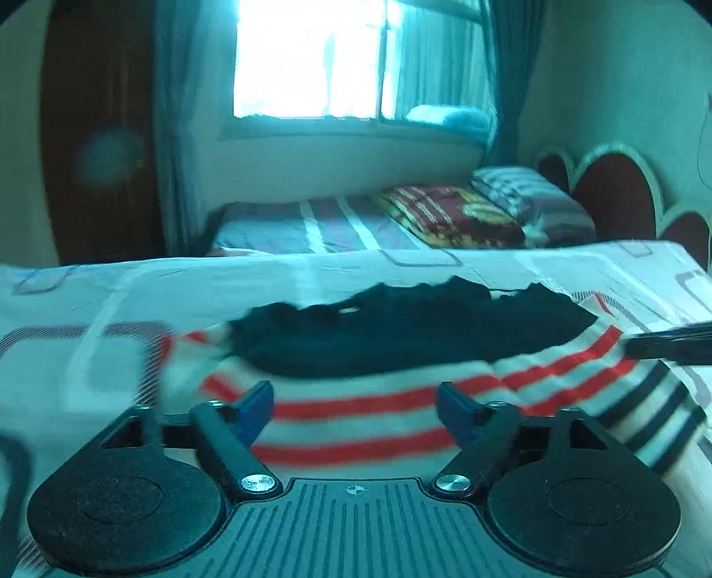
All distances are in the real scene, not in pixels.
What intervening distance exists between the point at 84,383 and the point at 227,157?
1.62 meters

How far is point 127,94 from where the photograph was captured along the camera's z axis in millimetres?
1129

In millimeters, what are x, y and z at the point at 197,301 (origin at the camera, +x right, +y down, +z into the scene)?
(-164, -6, 310)

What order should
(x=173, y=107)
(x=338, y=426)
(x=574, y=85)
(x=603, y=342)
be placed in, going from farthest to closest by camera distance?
(x=574, y=85) > (x=173, y=107) > (x=603, y=342) > (x=338, y=426)

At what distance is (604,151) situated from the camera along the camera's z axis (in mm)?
1332

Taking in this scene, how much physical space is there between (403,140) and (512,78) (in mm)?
858

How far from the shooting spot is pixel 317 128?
1.58 m

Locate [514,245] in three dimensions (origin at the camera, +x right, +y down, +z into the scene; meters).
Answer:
(0.696, -0.280, 1.351)

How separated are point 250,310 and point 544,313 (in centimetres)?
30.0

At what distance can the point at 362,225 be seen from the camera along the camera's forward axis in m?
1.43

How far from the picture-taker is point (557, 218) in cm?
132.6

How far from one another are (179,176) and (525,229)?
1658 millimetres

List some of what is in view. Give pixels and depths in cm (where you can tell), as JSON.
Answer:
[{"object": "bright window", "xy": [312, 58]}, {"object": "pillow", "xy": [530, 200], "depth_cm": 137.5}, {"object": "red headboard", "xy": [619, 187], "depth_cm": 129.3}, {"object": "small knitted sweater", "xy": [401, 400], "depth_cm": 21.2}]

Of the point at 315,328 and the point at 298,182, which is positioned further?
the point at 298,182

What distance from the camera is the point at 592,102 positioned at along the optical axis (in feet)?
4.41

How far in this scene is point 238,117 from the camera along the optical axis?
143.2cm

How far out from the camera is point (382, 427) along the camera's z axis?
0.19m

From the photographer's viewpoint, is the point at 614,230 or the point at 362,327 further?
the point at 614,230
